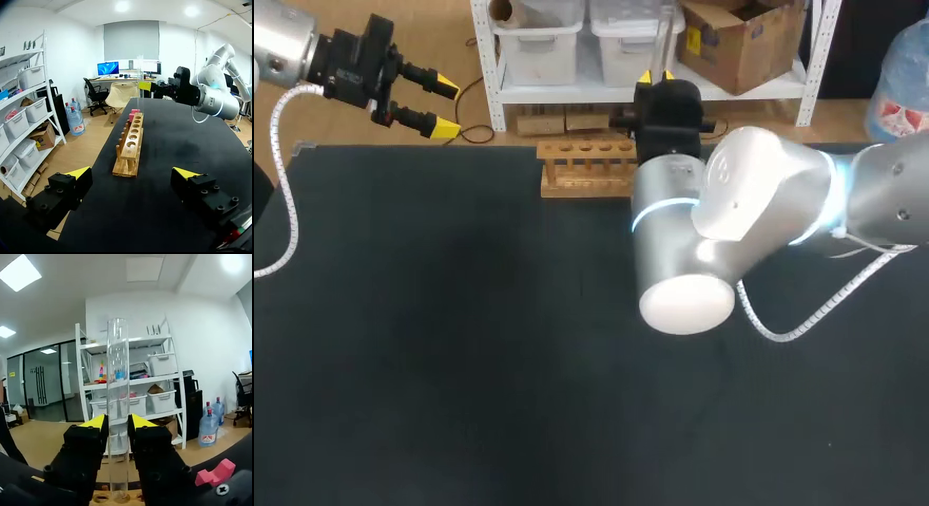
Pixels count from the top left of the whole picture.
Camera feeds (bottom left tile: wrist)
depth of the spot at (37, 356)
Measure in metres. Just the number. 3.18
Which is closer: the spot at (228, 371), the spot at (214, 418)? spot at (214, 418)
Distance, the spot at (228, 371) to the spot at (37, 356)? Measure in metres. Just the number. 5.03
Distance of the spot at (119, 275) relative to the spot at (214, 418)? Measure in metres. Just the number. 2.39
